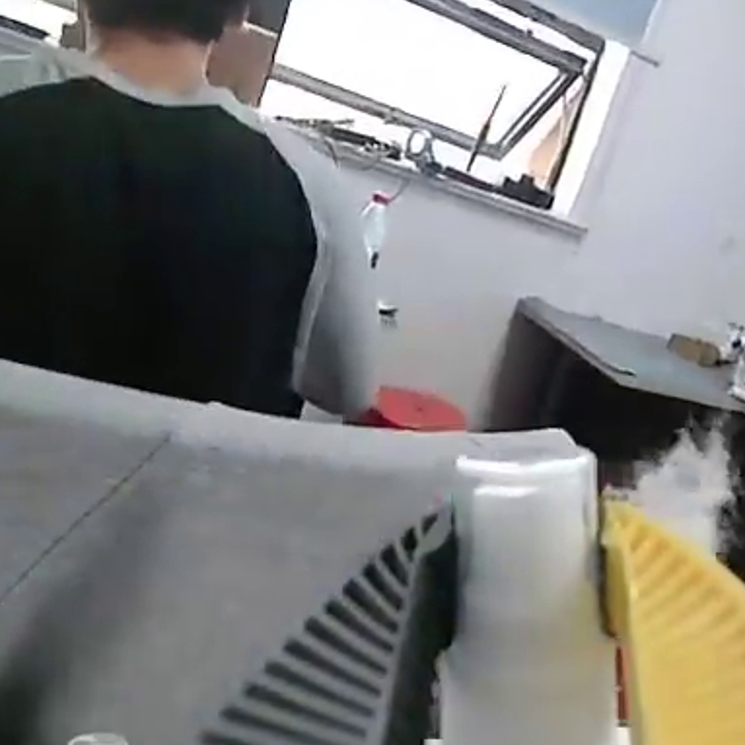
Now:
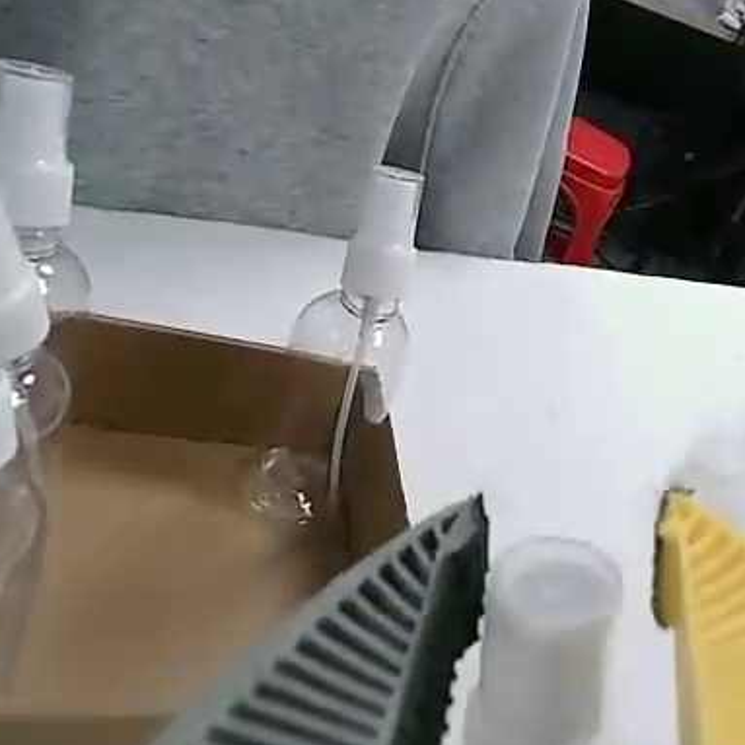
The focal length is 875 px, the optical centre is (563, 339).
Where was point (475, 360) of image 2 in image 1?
out of view
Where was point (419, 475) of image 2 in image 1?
out of view
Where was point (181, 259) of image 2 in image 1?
out of view
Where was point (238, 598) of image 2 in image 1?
out of view
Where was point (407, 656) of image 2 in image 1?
on the gripper
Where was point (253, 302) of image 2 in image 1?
out of view
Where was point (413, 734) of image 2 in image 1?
on the gripper
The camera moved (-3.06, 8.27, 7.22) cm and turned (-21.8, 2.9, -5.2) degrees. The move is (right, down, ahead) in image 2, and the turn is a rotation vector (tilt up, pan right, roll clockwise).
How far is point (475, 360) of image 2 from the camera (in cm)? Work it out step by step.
In image 1: out of view, so can't triangulate
Depth: about 52.8 cm
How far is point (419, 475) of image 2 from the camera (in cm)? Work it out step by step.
In image 1: out of view, so can't triangulate
Depth: about 43.3 cm
